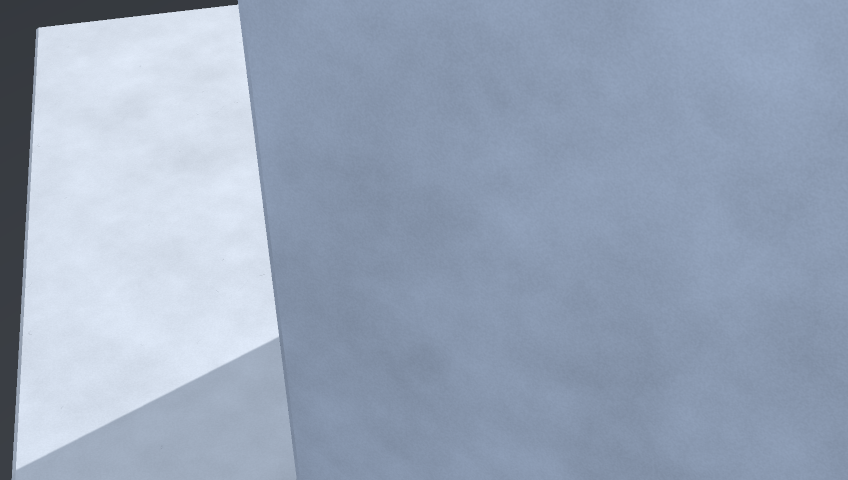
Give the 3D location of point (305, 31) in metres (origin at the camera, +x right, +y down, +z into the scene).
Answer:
(-0.034, -0.060, 0.425)

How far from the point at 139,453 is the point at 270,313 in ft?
0.337

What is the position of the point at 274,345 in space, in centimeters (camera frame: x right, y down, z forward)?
(-6.9, 4.9, 68.1)

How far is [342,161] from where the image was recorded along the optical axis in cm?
44.7

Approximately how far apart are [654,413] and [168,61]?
52.6cm

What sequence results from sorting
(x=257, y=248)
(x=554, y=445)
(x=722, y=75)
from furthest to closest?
(x=257, y=248) → (x=554, y=445) → (x=722, y=75)

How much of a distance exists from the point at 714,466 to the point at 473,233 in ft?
0.330

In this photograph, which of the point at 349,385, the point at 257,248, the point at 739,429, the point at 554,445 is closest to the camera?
the point at 739,429

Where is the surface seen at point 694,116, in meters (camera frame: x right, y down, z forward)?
(0.069, -0.031, 0.373)

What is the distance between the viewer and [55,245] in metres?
0.747

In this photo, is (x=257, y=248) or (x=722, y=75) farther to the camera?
(x=257, y=248)

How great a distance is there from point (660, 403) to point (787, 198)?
3.52 inches

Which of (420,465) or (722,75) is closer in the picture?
(722,75)

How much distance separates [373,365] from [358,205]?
2.62 inches

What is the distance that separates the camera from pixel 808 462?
42.0 cm

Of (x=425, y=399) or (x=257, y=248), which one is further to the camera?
(x=257, y=248)

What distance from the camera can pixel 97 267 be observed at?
0.731m

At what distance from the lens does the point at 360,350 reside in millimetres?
493

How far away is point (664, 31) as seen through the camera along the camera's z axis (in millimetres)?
364

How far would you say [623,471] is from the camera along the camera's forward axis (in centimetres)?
46.1

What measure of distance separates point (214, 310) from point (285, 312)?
0.207 metres

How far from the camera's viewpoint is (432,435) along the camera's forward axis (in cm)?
49.9

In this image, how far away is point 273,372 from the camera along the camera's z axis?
2.185ft
